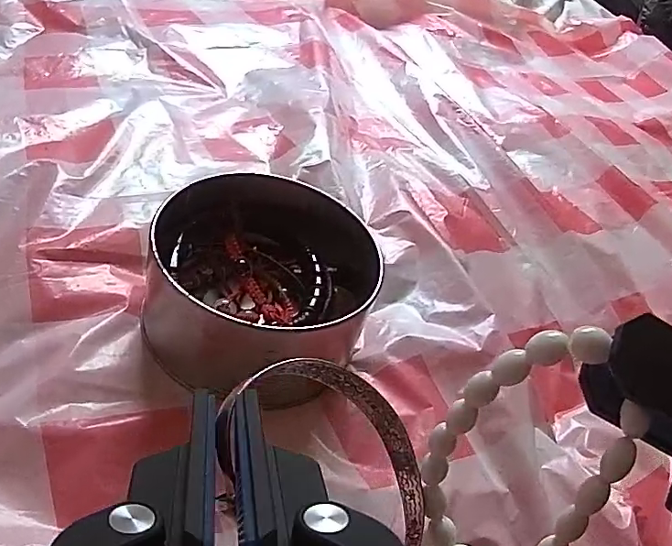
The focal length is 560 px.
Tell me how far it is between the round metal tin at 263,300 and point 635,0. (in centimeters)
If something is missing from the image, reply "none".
around 103.8 cm
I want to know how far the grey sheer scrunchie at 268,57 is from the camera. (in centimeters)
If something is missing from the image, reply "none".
none
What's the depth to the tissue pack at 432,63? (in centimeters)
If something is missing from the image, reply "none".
none
